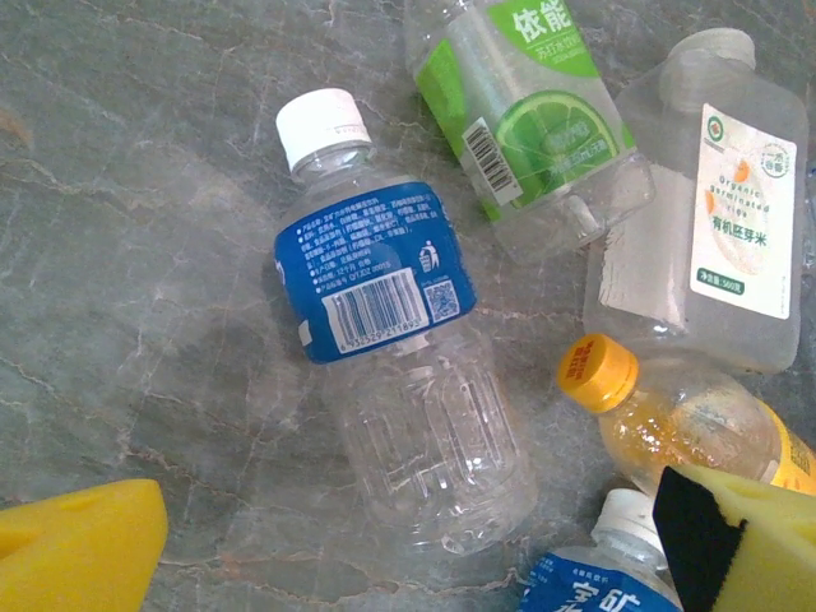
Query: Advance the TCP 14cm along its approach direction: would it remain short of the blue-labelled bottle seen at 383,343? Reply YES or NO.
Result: NO.
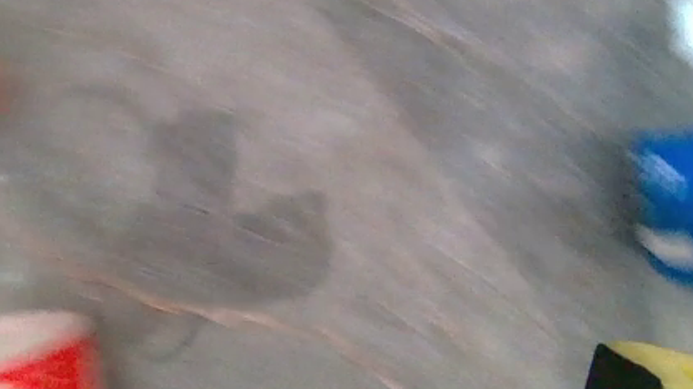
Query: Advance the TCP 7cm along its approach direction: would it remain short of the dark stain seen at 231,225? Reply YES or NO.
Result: YES.
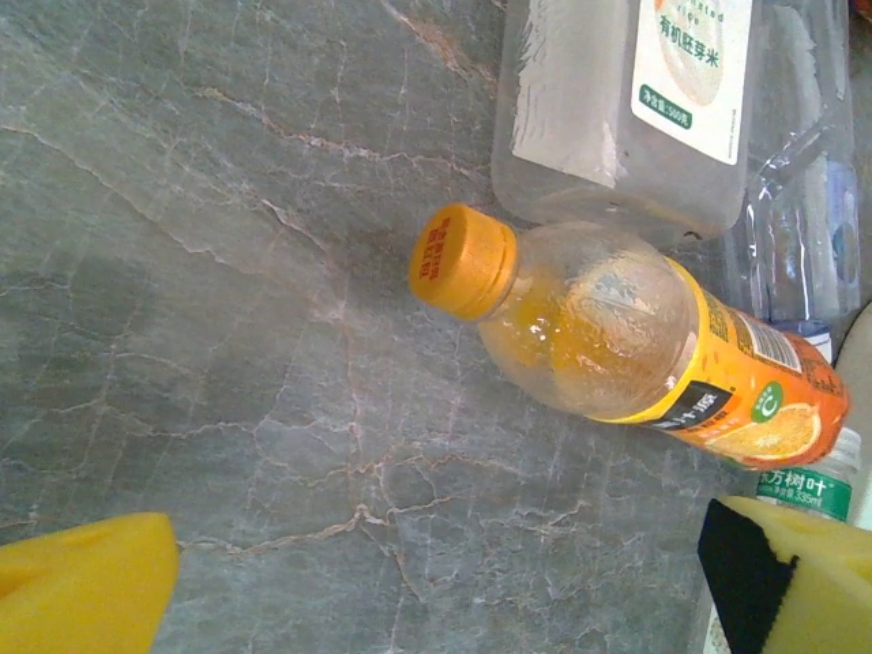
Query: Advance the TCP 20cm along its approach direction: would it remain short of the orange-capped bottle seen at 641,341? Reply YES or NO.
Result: NO.
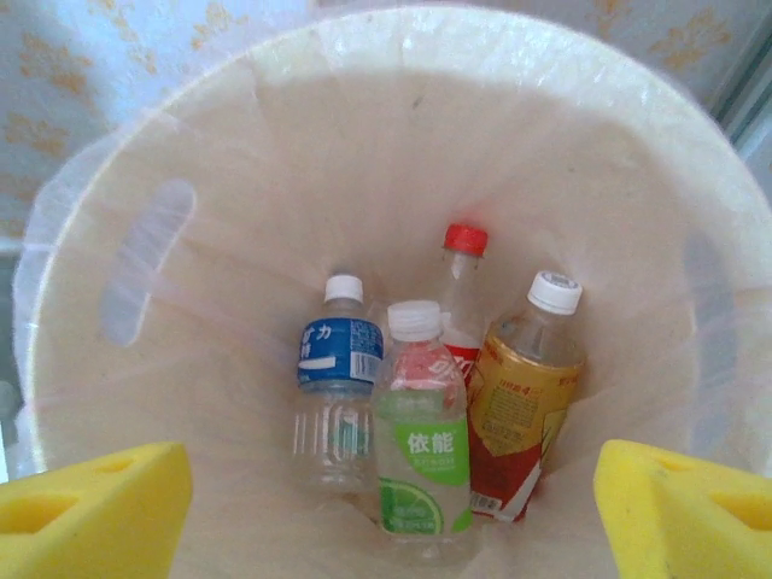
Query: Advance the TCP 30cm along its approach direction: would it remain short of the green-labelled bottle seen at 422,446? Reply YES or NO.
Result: NO.
